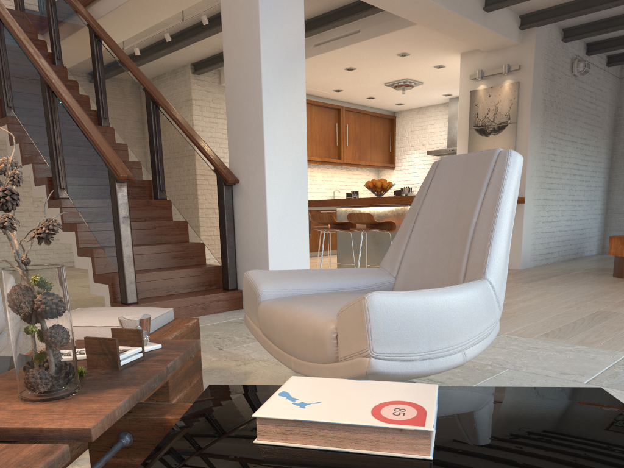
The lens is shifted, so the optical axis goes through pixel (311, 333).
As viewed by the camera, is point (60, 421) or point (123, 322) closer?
point (60, 421)

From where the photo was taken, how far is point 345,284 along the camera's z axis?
7.83ft

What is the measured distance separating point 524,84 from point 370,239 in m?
2.86

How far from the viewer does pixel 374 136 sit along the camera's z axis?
10759mm

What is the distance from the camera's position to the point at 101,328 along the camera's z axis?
182 centimetres

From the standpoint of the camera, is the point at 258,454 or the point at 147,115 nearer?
the point at 258,454

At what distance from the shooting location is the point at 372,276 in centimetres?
241

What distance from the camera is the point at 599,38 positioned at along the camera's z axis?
7301mm

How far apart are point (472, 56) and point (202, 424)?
7373 mm

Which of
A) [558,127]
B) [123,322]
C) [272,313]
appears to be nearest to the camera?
[123,322]

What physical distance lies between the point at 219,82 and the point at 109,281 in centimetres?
586

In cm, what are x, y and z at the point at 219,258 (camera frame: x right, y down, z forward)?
(-78, -62, 446)

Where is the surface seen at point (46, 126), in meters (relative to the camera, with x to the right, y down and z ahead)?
(-2.11, -1.64, 4.23)

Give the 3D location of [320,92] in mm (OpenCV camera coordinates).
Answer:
(141, -4140, 9136)

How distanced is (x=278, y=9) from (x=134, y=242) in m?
2.11

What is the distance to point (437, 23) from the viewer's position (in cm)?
572

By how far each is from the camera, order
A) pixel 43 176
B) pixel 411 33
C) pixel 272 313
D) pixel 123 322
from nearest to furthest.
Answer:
pixel 123 322
pixel 272 313
pixel 43 176
pixel 411 33

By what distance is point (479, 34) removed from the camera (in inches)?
240

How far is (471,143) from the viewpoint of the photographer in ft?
23.4

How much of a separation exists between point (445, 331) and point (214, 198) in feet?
10.4

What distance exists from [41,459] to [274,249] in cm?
341

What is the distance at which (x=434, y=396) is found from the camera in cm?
105

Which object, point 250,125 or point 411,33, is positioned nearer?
point 250,125
